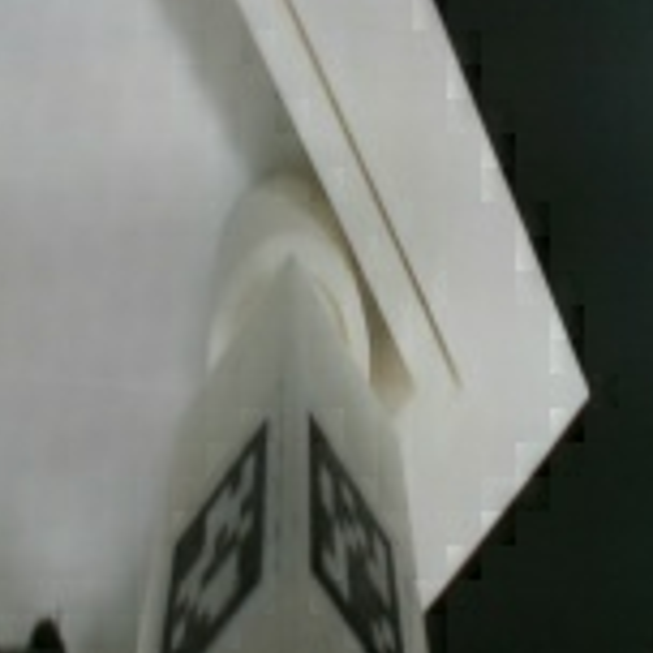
- farther from viewpoint the surface at <53, 401> vs the surface at <401, 517>: surface at <53, 401>
- distance camera to the surface at <423, 418> (metres): 0.146
- estimated 3D distance, the surface at <401, 517> to the surface at <75, 135> (metres): 0.089
- Euclidean distance the surface at <23, 255> to the surface at <96, 466> (metres): 0.034
- the surface at <96, 466> depth value (metres): 0.169
- depth of the surface at <75, 135> (metres): 0.152
- depth at the surface at <242, 345> (metres): 0.120
- the surface at <23, 255> depth (from camera) (metres): 0.156
